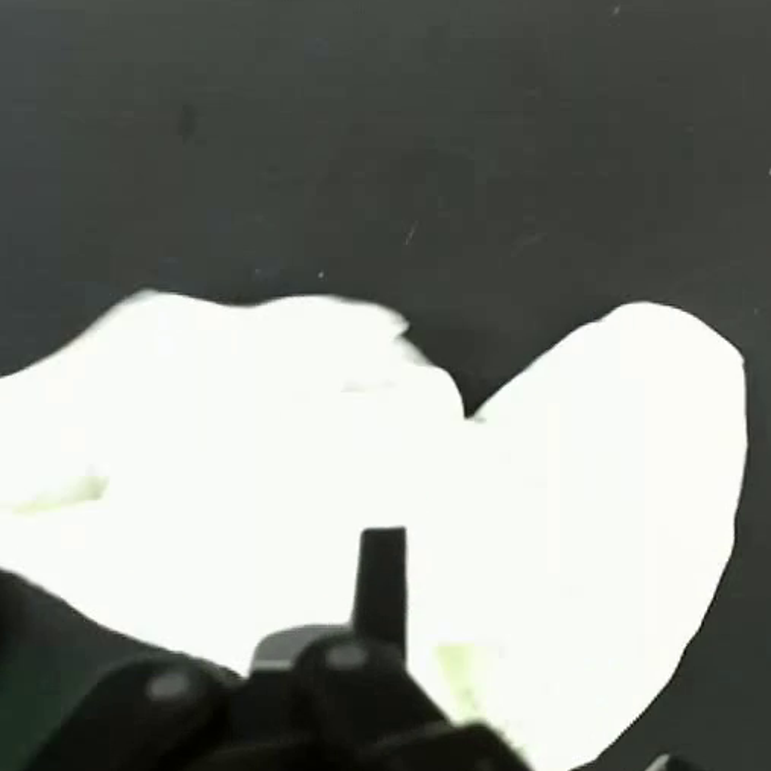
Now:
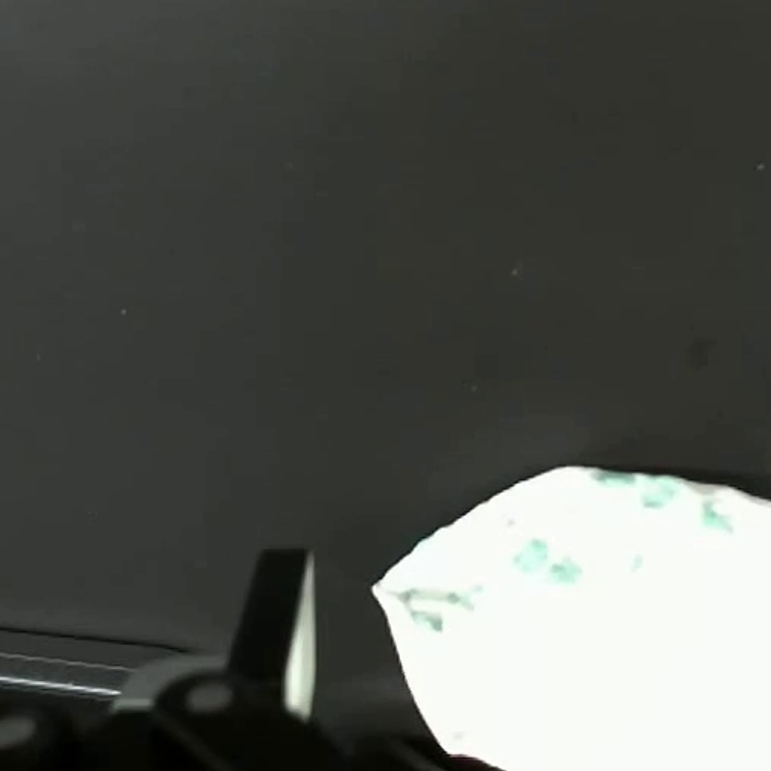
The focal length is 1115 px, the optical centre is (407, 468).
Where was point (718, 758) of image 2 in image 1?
[157, 575]
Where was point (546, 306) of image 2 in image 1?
[48, 32]
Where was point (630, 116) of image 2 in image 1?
out of view
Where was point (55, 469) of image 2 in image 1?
out of view
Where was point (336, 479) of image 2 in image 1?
out of view
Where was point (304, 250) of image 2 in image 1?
out of view
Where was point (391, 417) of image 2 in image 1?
out of view
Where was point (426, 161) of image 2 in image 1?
out of view
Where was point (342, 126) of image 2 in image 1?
out of view
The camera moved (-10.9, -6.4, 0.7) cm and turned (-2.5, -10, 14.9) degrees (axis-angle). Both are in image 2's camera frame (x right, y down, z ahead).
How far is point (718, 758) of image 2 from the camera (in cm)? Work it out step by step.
Same point in image 1: (157, 575)
Lens distortion: small
With the camera's turn undone = (157, 575) rotated by (2.5, 10, -14.9) degrees = (383, 559)
Shift in x = 383 − 718 = -335 px
Pixels from centre = 383 − 407 = -24 px
Depth = (focal length × move right − pixels from centre × move ahead) / shift = (1115 × (-10.9) − (-24) × 0.7) / (-335) = (-12153.5 − (-16.8)) / (-335) = -12136.7 / (-335) = 36.2 cm
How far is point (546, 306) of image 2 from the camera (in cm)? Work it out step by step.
Same point in image 1: (48, 32)
Lens distortion: small
With the camera's turn undone = (48, 32) rotated by (2.5, 10, -14.9) degrees = (146, 77)
Shift in x = 146 − 546 = -400 px
Pixels from centre = 146 − 407 = -261 px
Depth = (focal length × move right − pixels from centre × move ahead) / shift = (1115 × (-10.9) − (-261) × 0.7) / (-400) = (-12153.5 − (-182.7)) / (-400) = -11970.8 / (-400) = 29.9 cm
